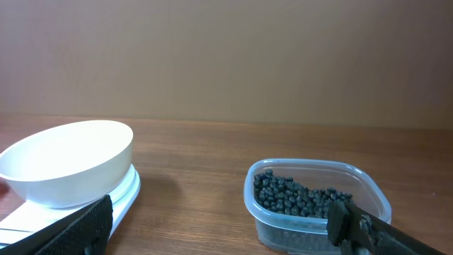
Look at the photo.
Query: Find: distance between gripper tips and the white bowl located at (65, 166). (in metres) Answer in JSON.
Result: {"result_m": 0.377}
Query: If the end effector should aim straight at the white scale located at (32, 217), what in-plane move is needed in metres? Answer in JSON. Use signs: + is right and up.
Result: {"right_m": -0.260, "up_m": -0.167}
Query: would 0.3 m of forward travel leave the gripper short of the white scale
Answer in JSON.
Result: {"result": false}
